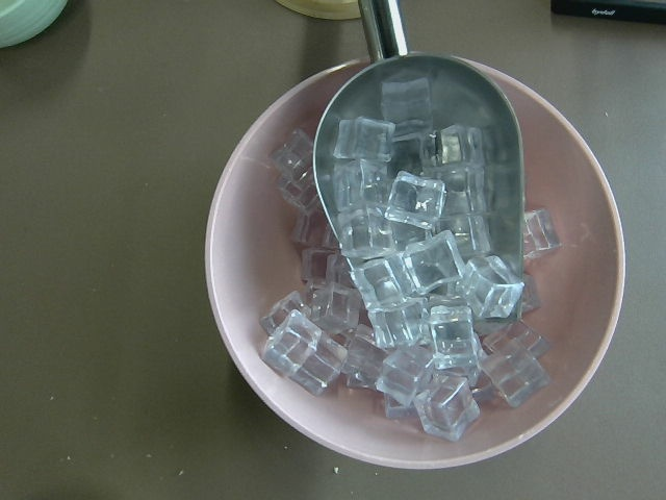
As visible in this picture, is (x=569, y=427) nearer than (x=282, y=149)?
No

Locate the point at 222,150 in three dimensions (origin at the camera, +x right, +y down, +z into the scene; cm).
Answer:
(-7.9, -6.9, 34.0)

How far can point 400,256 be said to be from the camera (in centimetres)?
23.7

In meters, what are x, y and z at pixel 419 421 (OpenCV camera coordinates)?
(0.045, 0.090, 0.250)

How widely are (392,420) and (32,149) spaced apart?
0.305 meters

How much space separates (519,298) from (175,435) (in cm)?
23.0

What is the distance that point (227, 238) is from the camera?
0.798ft

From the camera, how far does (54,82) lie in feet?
1.137

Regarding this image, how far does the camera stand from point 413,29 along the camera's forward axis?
353mm

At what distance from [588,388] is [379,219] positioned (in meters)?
0.197

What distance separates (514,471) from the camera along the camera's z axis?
309 mm

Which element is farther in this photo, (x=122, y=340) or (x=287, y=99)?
(x=122, y=340)

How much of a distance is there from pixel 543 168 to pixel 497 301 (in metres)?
0.086

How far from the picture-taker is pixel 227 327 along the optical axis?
0.741 feet

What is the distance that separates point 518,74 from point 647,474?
283 mm

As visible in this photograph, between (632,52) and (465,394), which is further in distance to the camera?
(632,52)

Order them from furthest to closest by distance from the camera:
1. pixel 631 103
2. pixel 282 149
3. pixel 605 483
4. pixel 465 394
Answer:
pixel 631 103 → pixel 605 483 → pixel 282 149 → pixel 465 394

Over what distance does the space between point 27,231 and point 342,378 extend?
239mm

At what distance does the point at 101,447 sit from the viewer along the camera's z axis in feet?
1.021

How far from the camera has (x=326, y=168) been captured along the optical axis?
24.3 centimetres

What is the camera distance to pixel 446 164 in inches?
9.59

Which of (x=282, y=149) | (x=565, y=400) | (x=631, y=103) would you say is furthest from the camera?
(x=631, y=103)

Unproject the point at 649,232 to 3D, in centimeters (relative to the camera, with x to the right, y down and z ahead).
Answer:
(21.8, -1.1, 33.2)
